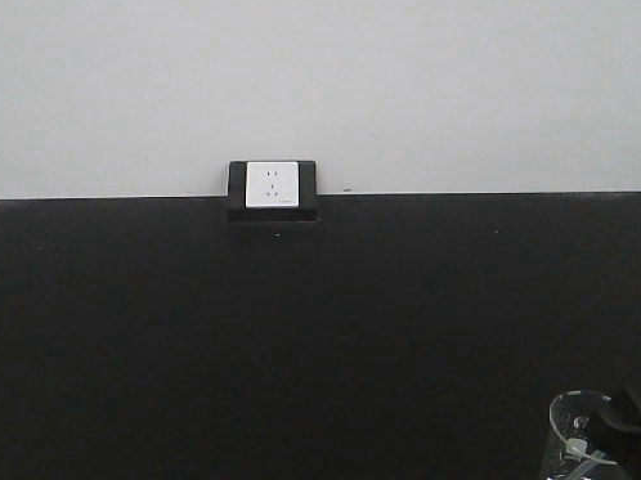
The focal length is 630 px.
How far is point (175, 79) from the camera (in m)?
1.013
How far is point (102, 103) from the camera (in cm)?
103.2
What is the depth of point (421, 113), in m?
1.054
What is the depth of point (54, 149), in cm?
107.2
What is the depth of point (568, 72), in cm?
104.2
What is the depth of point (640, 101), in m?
1.064
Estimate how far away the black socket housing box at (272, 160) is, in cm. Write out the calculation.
True size ≈ 14.6 cm
Edges: (229, 161), (314, 160)
Apparent size = √((314 - 229)² + (161 - 160)²) = 85 px
Depth = focal length · true size / apparent size = 630 · 14.6 / 85 = 108.2 cm
